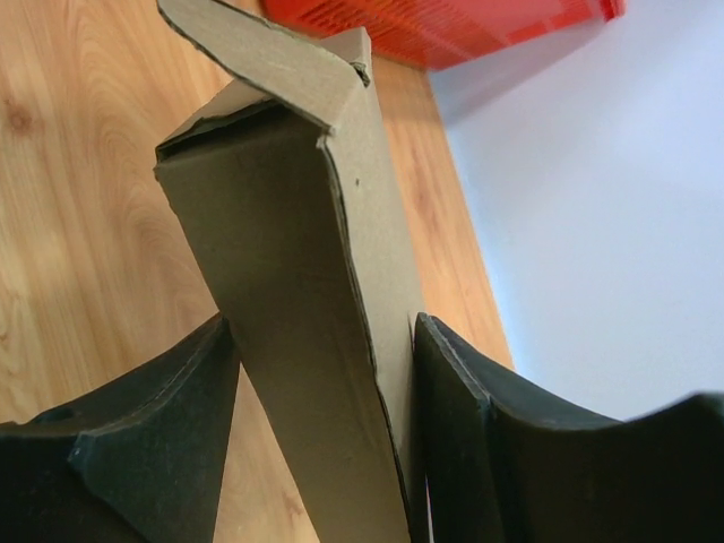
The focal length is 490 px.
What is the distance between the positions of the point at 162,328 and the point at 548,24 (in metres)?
0.575

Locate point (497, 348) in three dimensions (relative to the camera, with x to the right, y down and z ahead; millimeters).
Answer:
(187, 108, 693)

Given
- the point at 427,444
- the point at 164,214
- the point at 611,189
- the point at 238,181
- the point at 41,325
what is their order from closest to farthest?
the point at 238,181 → the point at 427,444 → the point at 41,325 → the point at 164,214 → the point at 611,189

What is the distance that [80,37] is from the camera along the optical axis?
24.6 centimetres

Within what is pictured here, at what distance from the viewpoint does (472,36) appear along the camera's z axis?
575 mm

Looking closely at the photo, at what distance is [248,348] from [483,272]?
0.627 meters

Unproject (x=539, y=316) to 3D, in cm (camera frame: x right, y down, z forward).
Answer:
(25.6, 6.5, 72.8)

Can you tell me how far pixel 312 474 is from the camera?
143 mm

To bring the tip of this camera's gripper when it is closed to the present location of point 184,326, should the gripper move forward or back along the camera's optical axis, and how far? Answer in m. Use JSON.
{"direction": "forward", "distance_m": 0.115}

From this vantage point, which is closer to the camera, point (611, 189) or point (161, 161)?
point (161, 161)

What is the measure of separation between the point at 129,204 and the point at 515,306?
0.609 metres

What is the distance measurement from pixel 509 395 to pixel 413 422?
1.81 inches

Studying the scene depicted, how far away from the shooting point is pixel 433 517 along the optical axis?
118 millimetres

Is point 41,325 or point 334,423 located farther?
point 41,325

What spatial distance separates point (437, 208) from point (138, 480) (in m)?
0.574

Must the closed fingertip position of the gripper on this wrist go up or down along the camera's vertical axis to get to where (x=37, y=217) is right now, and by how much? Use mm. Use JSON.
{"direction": "up", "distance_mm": 42}

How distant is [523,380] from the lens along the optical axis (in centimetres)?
9.4

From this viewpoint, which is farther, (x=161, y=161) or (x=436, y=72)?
(x=436, y=72)

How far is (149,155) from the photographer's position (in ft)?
0.876

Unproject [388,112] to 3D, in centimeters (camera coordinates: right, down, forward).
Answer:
(2.9, -18.2, 55.8)

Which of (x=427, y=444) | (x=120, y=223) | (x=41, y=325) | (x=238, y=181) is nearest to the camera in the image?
(x=238, y=181)

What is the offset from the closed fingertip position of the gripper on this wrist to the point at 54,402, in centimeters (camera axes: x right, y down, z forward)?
(-11.4, 3.9, 5.0)

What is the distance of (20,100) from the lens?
0.696 ft

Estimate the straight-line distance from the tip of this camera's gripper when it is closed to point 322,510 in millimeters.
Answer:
58

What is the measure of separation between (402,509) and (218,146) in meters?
0.104

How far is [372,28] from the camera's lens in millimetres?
467

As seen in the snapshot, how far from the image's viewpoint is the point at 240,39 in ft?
0.287
